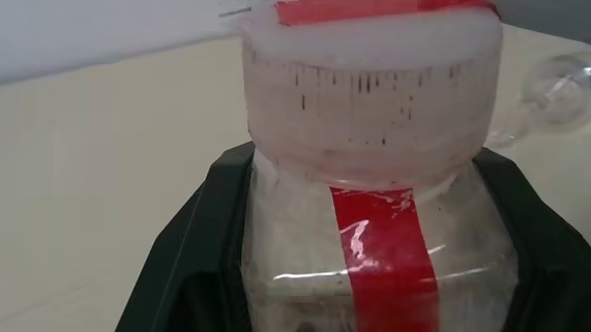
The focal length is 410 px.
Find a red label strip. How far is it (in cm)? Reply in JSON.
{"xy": [387, 259], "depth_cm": 5.9}
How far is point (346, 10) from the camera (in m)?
0.062
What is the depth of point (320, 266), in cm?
5.9
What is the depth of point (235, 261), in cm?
6.1
